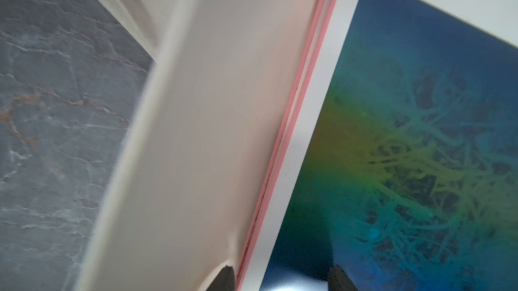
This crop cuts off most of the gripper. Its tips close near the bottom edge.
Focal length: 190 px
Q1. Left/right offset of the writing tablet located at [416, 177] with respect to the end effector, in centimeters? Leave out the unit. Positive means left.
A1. -7.2

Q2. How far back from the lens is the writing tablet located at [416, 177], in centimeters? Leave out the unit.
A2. 9.9

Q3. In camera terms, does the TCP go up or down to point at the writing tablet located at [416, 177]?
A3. up

